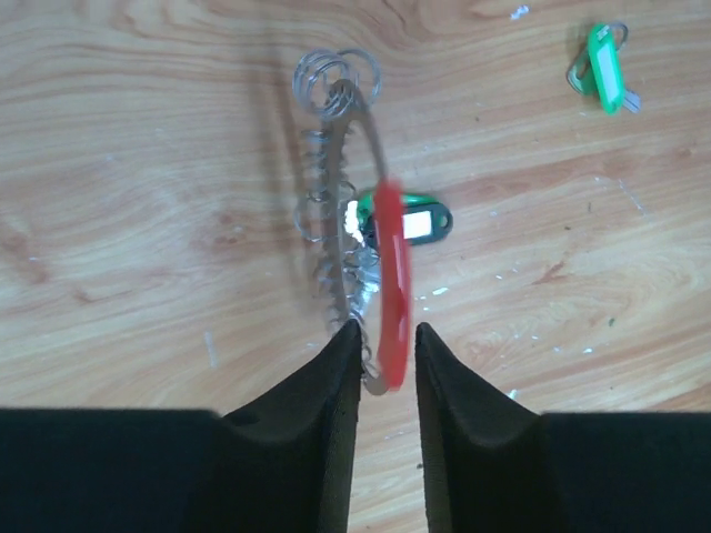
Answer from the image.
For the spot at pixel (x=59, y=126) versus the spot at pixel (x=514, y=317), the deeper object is the spot at pixel (x=514, y=317).
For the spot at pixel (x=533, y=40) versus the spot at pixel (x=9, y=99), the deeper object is the spot at pixel (x=533, y=40).
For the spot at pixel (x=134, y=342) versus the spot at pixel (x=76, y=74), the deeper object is the spot at pixel (x=134, y=342).
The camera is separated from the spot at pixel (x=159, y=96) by 8.5 inches.
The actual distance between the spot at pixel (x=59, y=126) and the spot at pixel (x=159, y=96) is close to 1.7 inches.
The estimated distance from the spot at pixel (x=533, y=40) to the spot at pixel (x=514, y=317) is 6.2 inches.
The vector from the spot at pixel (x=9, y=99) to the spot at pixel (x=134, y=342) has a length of 4.8 inches.
